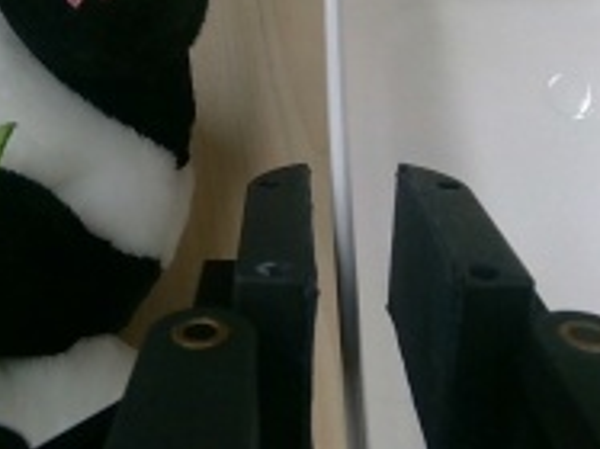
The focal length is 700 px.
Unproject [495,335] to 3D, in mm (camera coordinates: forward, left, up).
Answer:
(75, -21, -12)

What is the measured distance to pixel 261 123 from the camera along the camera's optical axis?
0.258 metres

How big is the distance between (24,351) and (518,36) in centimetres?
19.2

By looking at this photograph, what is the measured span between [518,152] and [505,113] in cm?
1.5

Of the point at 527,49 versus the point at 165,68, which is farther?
the point at 527,49

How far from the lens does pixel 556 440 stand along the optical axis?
0.206 feet

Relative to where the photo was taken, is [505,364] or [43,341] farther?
[43,341]

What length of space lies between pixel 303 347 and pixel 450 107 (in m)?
0.184

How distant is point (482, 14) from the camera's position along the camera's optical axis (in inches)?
9.76

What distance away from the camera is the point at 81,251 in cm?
16.5

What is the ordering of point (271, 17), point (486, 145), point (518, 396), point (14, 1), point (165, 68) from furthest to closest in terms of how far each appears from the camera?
point (271, 17)
point (486, 145)
point (165, 68)
point (14, 1)
point (518, 396)

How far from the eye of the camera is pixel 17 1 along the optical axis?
0.146m

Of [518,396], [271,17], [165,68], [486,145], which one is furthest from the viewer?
[271,17]

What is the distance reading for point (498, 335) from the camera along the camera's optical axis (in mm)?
75

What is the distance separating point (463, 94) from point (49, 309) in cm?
15.8

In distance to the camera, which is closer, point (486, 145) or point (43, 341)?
point (43, 341)

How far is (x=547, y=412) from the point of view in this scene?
6.6 centimetres

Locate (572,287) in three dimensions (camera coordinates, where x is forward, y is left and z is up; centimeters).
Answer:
(23.0, -8.8, -2.0)

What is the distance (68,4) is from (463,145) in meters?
0.147

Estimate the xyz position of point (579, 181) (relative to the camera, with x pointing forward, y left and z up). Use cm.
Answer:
(23.8, -9.4, 1.5)

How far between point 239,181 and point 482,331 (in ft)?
0.608

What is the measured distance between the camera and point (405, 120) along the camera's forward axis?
24.4 centimetres

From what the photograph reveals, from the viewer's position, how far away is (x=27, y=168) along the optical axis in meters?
0.158
